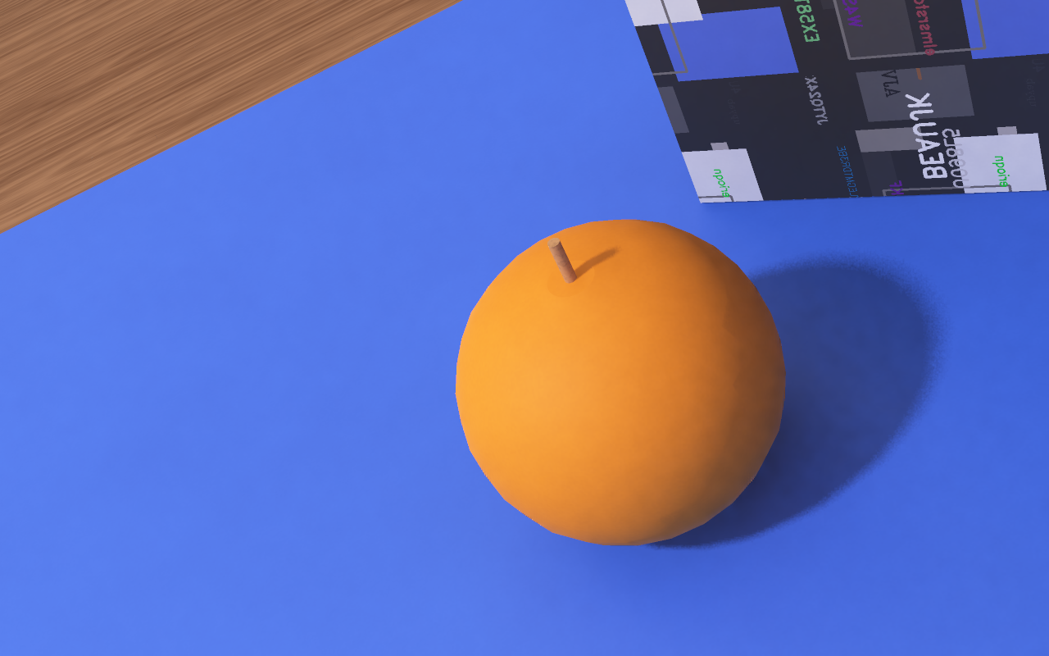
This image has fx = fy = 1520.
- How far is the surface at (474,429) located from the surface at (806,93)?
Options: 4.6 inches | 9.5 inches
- 4.6 inches
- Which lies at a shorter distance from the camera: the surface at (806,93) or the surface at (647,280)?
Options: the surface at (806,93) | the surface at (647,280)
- the surface at (647,280)
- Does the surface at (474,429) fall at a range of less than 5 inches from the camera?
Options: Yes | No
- No
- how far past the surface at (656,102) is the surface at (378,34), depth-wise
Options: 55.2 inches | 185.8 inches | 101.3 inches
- 55.2 inches
